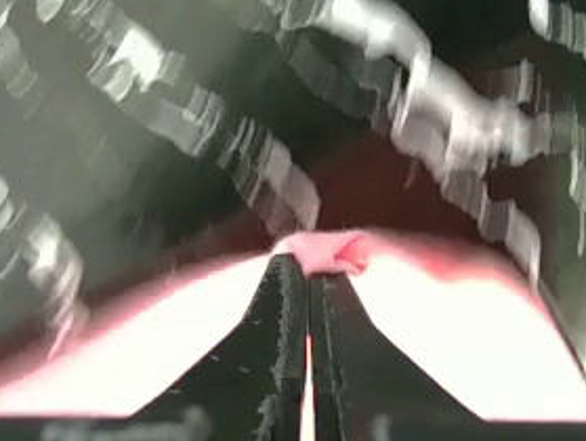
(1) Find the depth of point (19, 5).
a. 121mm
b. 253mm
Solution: b
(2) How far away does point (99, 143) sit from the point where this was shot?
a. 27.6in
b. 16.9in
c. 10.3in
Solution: c
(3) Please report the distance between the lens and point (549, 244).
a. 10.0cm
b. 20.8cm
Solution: b
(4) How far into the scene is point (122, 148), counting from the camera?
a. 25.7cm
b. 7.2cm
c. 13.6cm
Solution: a
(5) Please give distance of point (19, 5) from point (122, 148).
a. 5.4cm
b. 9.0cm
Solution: a
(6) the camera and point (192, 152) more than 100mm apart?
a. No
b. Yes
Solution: b
